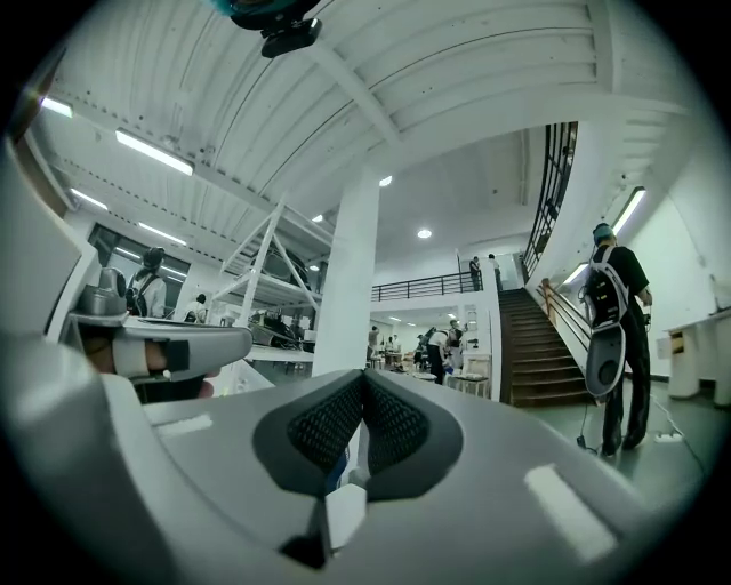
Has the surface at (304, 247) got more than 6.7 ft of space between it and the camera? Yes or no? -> no
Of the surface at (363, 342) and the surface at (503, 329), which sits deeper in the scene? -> surface at (503, 329)
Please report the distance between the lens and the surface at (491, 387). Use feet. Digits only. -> 6.2
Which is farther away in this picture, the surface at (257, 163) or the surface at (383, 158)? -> surface at (257, 163)
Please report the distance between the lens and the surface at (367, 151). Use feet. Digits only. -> 5.0
